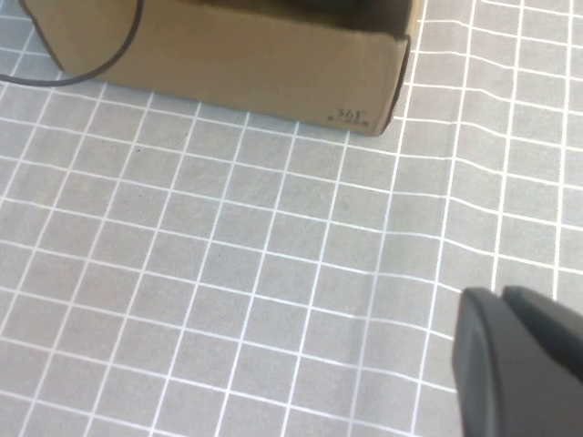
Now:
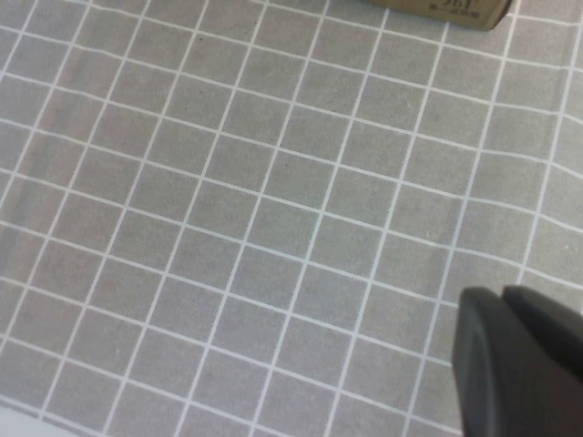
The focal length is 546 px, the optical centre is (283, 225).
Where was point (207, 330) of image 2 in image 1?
[151, 415]
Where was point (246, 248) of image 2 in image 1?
[185, 332]
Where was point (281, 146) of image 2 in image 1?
[214, 238]
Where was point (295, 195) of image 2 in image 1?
[228, 281]
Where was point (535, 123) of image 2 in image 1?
[427, 206]
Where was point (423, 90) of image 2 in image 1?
[333, 184]
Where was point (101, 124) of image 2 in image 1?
[48, 229]
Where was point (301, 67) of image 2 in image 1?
[228, 170]
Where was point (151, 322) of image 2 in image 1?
[97, 412]
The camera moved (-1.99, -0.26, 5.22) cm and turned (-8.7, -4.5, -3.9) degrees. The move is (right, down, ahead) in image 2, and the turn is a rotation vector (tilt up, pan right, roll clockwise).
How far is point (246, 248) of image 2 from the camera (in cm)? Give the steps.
Match in image 1: (185, 332)
Lens distortion: small
Without the rotation = (185, 332) rotated by (8.7, 4.5, 3.9) degrees = (226, 242)
Parallax in x = 226 − 246 = -20 px
Pixels from centre = 226 − 283 = -57 px
Depth = (focal length × move right − pixels from centre × move ahead) / parallax = (546 × (-1.99) − (-57) × 5.22) / (-20) = (-1086.54 − (-297.54)) / (-20) = -789 / (-20) = 39.5 cm
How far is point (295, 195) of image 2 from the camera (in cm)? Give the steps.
Match in image 1: (228, 281)
Lens distortion: small
Without the rotation = (228, 281) rotated by (8.7, 4.5, 3.9) degrees = (270, 195)
Parallax in x = 270 − 295 = -25 px
Pixels from centre = 270 − 283 = -13 px
Depth = (focal length × move right − pixels from centre × move ahead) / parallax = (546 × (-1.99) − (-13) × 5.22) / (-25) = (-1086.54 − (-67.86)) / (-25) = -1018.68 / (-25) = 40.7 cm
